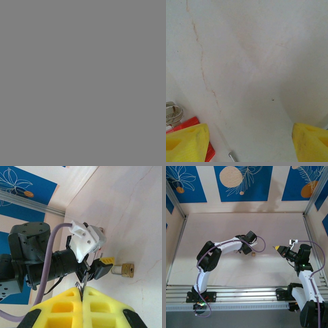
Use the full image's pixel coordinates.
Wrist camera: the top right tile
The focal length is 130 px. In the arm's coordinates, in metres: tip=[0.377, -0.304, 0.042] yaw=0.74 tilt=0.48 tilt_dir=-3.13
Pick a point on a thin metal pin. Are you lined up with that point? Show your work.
Thin metal pin: pixel (231, 156)
Where the gripper would land: (259, 118)
Gap right in the image ≈ -0.027 m
Gap up in the image ≈ -0.043 m
Image right, in the arm's axes = (cos(yaw), sin(yaw)) = (cos(0.74), sin(0.74)) = (0.738, 0.674)
Image up, in the arm's axes = (-sin(yaw), cos(yaw)) = (-0.674, 0.738)
Move = gap right * image right + gap up * image up = -0.027 * (0.738, 0.674) + (-0.043) * (-0.674, 0.738) = (0.009, -0.050) m
Goal = tip + move = (0.377, -0.304) + (0.009, -0.050) = (0.386, -0.354) m
Length of the move = sqrt(0.009^2 + (-0.050)^2) = 0.051 m
Lined up (within 0.02 m)? 0.051 >= 0.02, so no
